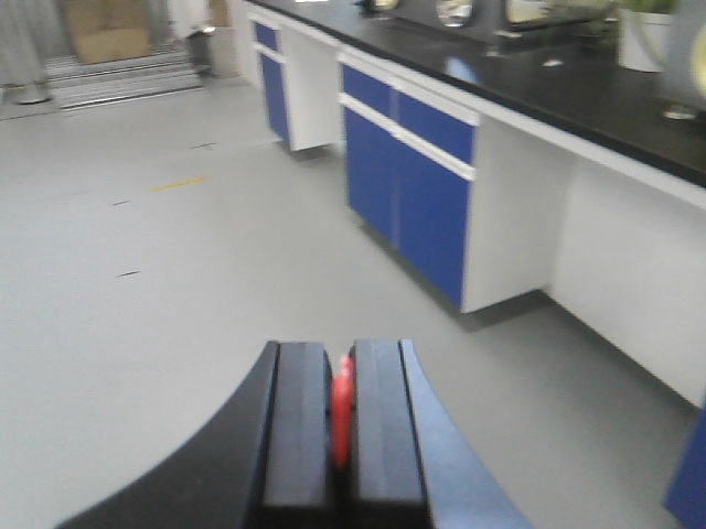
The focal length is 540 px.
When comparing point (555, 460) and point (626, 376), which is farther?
point (626, 376)

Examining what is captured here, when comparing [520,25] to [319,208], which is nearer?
[520,25]

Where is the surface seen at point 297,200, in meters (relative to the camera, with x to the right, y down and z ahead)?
(-0.190, -0.175, 2.390)

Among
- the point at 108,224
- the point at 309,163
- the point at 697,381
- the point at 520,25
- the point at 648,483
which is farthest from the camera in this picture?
the point at 309,163

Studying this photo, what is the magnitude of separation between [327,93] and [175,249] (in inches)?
41.77

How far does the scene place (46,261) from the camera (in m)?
2.052

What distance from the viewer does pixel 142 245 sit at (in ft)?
6.953

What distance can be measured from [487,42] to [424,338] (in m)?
0.838

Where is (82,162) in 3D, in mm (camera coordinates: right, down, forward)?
(-1352, -405, 2866)

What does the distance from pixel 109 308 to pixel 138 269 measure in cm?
22.3

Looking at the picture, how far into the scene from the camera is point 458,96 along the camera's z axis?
129.6cm

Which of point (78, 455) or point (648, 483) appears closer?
point (648, 483)

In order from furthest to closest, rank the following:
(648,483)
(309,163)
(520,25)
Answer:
(309,163) → (520,25) → (648,483)

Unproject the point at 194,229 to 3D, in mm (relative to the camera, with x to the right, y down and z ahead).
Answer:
(-590, -41, 2206)

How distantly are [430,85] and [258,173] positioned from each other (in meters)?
1.423

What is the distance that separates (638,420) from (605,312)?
12.39 inches

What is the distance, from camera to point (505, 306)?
1.690m

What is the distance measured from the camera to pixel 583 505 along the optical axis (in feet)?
3.731

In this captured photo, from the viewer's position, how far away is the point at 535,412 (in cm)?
134.2

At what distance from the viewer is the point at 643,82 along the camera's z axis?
3.780 ft

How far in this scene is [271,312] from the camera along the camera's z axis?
1.730 meters

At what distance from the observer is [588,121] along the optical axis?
3.241ft

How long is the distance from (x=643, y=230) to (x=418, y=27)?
0.911 metres
